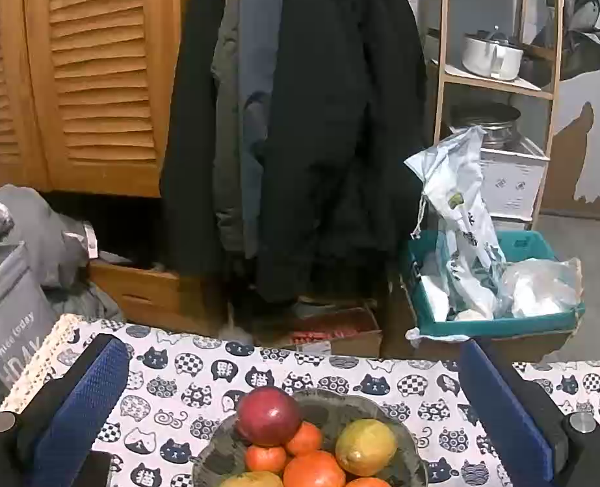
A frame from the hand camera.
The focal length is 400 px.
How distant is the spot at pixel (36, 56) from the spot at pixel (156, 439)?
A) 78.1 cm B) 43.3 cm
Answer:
A) 78.1 cm
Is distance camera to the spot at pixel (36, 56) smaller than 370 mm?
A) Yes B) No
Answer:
B) No
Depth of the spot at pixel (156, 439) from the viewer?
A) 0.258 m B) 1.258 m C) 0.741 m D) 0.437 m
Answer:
D) 0.437 m
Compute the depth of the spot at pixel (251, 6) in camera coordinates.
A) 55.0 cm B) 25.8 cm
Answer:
A) 55.0 cm
